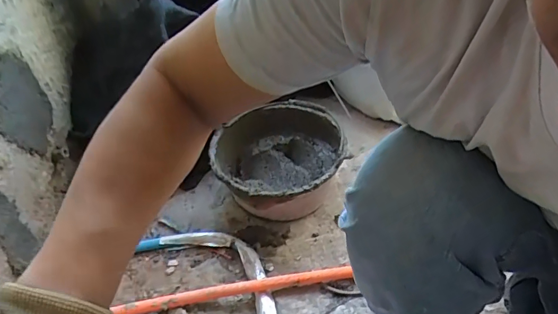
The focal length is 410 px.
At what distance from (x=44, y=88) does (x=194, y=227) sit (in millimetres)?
490

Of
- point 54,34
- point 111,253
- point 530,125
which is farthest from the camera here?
point 54,34

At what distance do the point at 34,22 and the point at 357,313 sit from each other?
946 millimetres

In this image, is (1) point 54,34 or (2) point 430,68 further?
(1) point 54,34

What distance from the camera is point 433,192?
0.914ft

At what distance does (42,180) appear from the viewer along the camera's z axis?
2.881ft

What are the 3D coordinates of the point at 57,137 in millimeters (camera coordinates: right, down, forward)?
(-535, -47, 980)

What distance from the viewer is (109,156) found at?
0.306 metres

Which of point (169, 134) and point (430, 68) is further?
point (169, 134)

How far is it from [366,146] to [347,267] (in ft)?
1.263

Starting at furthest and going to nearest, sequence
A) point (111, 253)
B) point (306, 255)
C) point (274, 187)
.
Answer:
1. point (274, 187)
2. point (306, 255)
3. point (111, 253)

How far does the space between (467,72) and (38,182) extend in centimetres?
88.6

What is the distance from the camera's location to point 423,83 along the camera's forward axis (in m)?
0.262

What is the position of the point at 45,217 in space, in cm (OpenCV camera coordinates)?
(-49.3, 12.7, 86.0)

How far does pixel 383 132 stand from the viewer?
3.606 feet

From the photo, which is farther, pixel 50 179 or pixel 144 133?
pixel 50 179

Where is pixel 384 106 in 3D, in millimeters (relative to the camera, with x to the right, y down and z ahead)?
(276, -131, 1061)

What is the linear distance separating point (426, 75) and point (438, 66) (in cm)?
1.1

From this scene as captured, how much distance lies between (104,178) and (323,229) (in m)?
0.607

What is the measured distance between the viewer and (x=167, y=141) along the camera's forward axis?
33.5 centimetres

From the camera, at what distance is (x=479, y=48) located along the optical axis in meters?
0.220

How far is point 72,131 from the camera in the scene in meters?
1.035

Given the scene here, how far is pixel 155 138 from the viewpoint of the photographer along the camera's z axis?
1.068 feet
